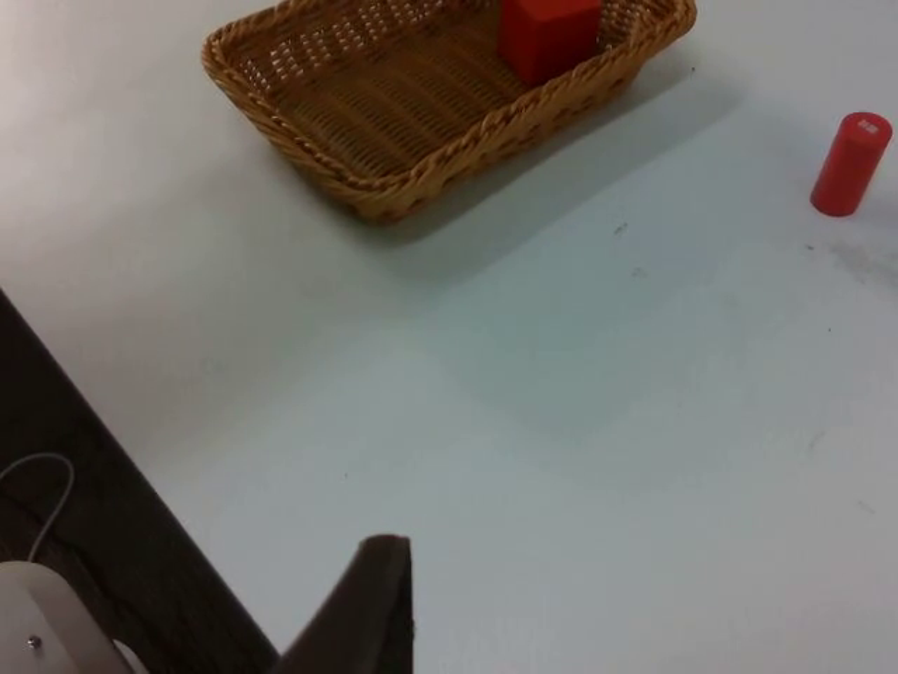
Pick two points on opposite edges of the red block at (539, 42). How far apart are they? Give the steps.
Physical size ≈ 6.7 cm
Edge pixels: (500, 42), (597, 42)
Size in the image = 597 − 500 = 97 px
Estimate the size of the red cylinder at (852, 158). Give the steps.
Physical size ≈ 6.5 cm
Edge pixels: (826, 214), (874, 114)
Size in the image = √((874 − 826)² + (214 − 114)²) = 111 px
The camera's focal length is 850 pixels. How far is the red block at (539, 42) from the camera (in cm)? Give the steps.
Depth = focal length × physical size / size in the image = 850 × 6.7 / 97 = 58.7 cm
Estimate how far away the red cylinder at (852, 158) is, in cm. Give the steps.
Depth = focal length × physical size / size in the image = 850 × 6.5 / 111 = 49.8 cm
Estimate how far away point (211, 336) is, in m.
0.493
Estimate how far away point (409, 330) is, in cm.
49.3
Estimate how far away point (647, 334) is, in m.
0.488
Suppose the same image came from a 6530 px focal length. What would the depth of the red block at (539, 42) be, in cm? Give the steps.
Depth = focal length × physical size / size in the image = 6530 × 6.7 / 97 = 451.0 cm
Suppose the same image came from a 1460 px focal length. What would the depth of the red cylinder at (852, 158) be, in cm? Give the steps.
Depth = focal length × physical size / size in the image = 1460 × 6.5 / 111 = 85.5 cm
